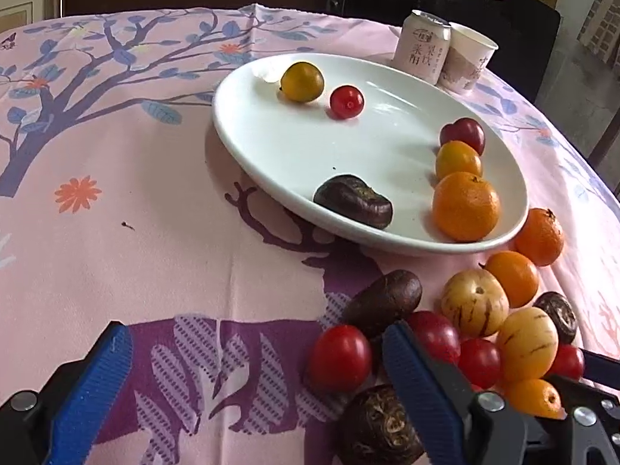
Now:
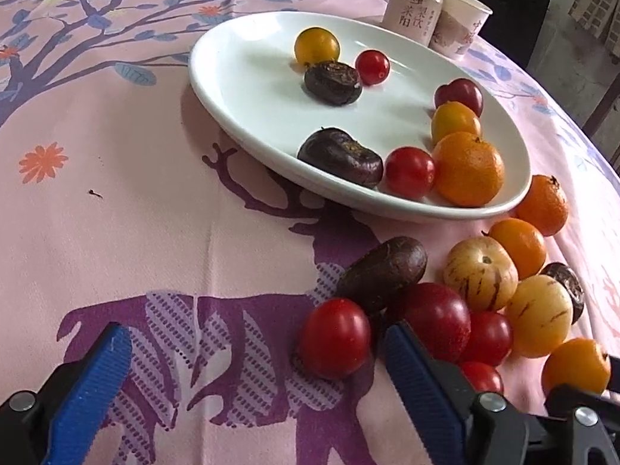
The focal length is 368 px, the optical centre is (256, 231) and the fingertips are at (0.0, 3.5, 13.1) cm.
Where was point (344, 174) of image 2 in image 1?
[354, 215]
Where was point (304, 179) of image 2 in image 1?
[317, 218]
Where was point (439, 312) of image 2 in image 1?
[431, 337]
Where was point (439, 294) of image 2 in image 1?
[431, 322]
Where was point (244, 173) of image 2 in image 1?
[263, 210]
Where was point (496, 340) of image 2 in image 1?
[487, 365]
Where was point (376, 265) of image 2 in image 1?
[376, 296]
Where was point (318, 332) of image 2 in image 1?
[325, 354]
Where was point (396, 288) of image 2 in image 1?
[393, 316]
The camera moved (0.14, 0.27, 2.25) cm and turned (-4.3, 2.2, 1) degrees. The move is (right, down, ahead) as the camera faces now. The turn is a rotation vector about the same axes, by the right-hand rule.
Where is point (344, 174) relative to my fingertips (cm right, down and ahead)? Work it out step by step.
Same point in image 1: (354, 215)
Lens distortion: small
With the camera's turn undone = (354, 215) rotated by (4.3, -2.2, -1) degrees = (339, 186)
Disparity in y = 186 − 174 = 12 px
Pixels from centre = 186 − 231 = -45 px
Depth = (focal length × move down − pixels from centre × move ahead) / disparity = (368 × 0.27 − (-45) × 2.25) / 12 = (99.36 − (-101.25)) / 12 = 200.61 / 12 = 16.7 cm
Right of the camera ≈ 4.1 cm
Down from the camera ≈ -2.7 cm
From the fingertips = (right, down, depth) − fingertips = (4.1, -2.7, 16.7) − (0.0, 3.5, 13.1) = (4.1, -6.2, 3.6) cm
Between the fingers? no
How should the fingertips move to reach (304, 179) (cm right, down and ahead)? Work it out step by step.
Same point in image 1: (317, 218)
Lens distortion: too large to triangulate
Depth by eye ≈ 16.6 cm
Right of the camera = (x − centre x) × depth / focal length = (304 − 256) × 16.6 / 368 = 2.2 cm
Down from the camera = (y − centre y) × depth / focal length = (179 − 231) × 16.6 / 368 = -2.3 cm
From the fingertips = (right, down, depth) − fingertips = (2.2, -2.3, 16.6) − (0.0, 3.5, 13.1) = (2.2, -5.8, 3.5) cm
Between the fingers? no
